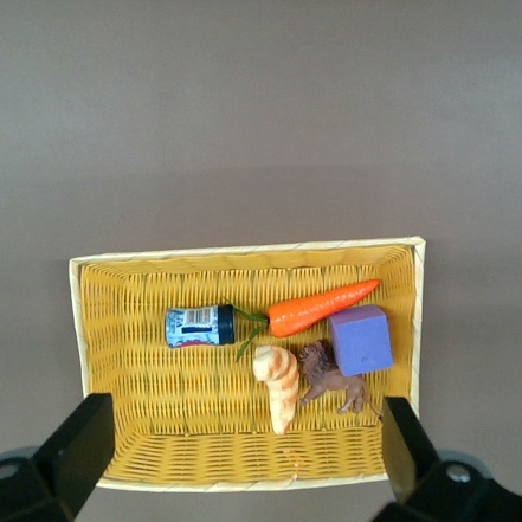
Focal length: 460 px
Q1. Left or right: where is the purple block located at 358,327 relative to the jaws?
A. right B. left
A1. A.

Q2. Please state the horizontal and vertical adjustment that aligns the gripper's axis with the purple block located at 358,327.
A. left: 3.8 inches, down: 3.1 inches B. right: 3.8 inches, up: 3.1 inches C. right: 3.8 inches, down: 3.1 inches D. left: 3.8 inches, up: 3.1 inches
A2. C.

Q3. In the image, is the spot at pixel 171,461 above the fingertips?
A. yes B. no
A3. B.

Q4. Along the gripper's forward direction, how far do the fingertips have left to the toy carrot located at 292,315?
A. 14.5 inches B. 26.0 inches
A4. A.

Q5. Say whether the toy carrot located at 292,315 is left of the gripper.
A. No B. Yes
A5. A.

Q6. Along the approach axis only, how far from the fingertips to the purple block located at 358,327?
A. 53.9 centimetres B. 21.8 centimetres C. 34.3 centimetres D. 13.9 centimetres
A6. C.

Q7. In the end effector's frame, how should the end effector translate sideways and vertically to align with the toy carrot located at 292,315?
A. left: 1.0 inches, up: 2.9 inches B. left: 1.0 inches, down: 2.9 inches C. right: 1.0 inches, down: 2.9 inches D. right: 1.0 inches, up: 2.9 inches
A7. C.

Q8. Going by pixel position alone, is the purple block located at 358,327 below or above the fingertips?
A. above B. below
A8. A.

